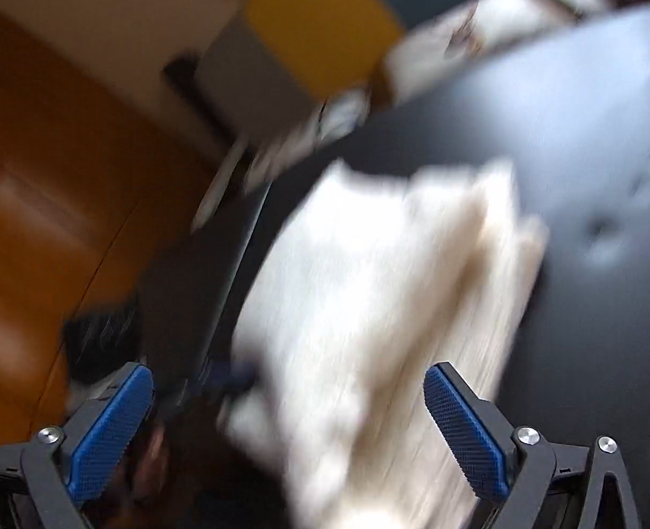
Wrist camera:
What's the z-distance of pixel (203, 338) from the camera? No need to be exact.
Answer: 0.54 meters.
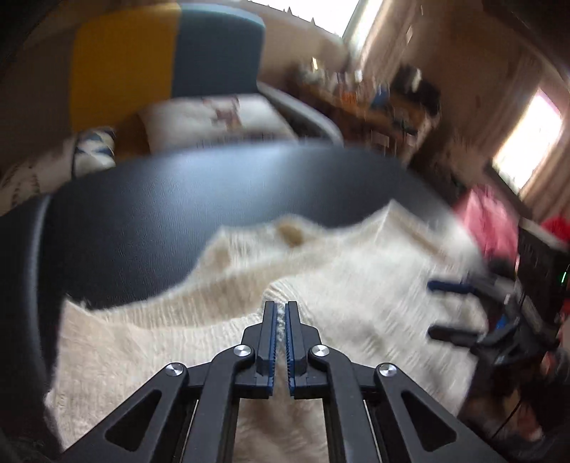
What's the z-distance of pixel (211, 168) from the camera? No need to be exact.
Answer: 0.29 meters.
